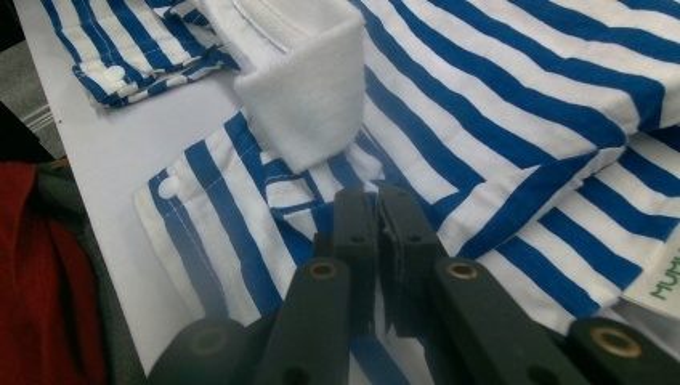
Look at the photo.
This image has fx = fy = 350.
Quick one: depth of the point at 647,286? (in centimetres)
Its depth is about 10.1cm.
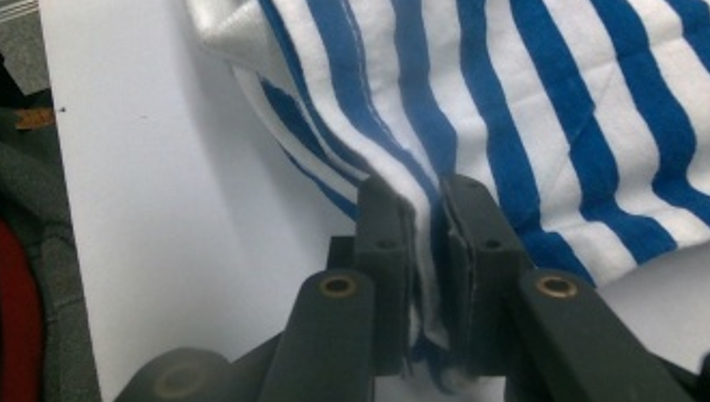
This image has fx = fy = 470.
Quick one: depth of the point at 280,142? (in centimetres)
Its depth is about 11.5cm.
